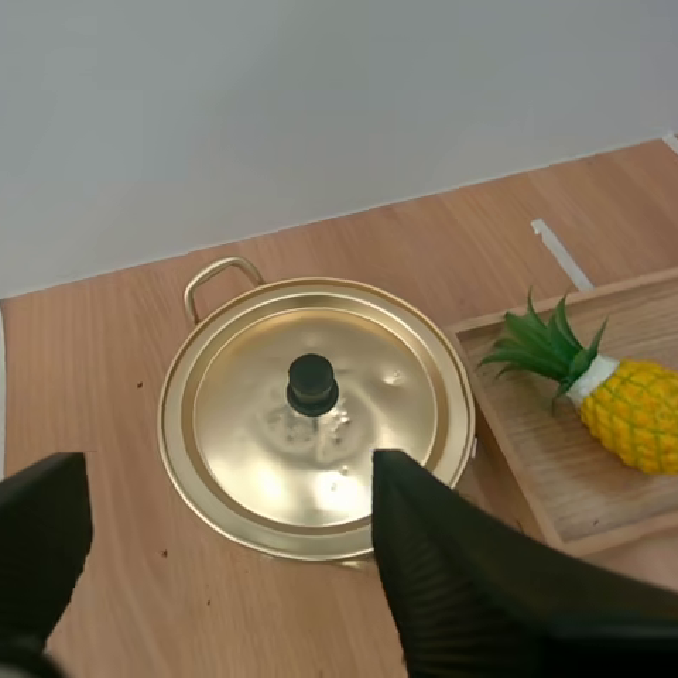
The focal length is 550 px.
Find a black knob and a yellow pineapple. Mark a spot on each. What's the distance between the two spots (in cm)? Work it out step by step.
Black knob: pixel (311, 382), depth ≈ 27.7 cm
Yellow pineapple: pixel (633, 401), depth ≈ 29.8 cm
Gap across the image ≈ 17.8 cm
Depth gap = 29.8 − 27.7 = 2.1 cm
Total distance = √(gap across the image² + depth gap²) = √(17.8² + 2.1²) = 17.9 cm
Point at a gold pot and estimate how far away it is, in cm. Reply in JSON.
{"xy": [315, 411], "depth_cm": 29.1}
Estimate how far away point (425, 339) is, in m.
0.317
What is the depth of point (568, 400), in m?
0.354
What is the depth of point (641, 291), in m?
0.394
